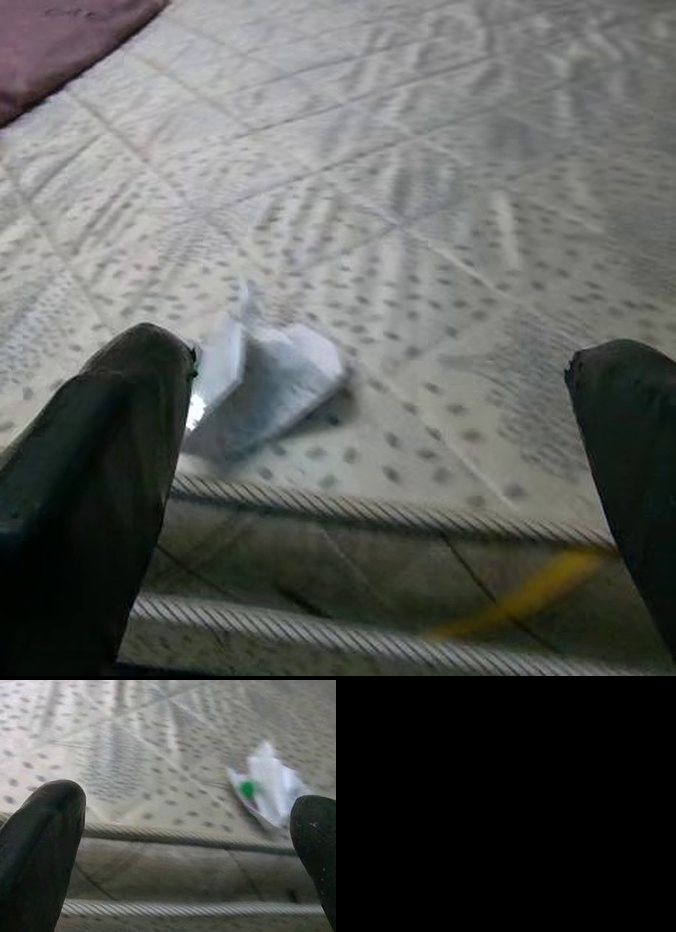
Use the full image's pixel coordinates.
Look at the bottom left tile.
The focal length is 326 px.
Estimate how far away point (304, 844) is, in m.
0.10
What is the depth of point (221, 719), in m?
0.43
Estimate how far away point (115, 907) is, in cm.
28.5
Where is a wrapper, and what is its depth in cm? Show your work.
Position in the image: (266, 788)
Edges: (245, 809), (289, 768)
Span in the image = √((289 − 245)² + (809 − 768)²) = 60 px
Real span ≈ 5.8 cm
Depth = focal length × real span ÷ span in the image = 326 × 5.8 ÷ 60 = 31.5 cm
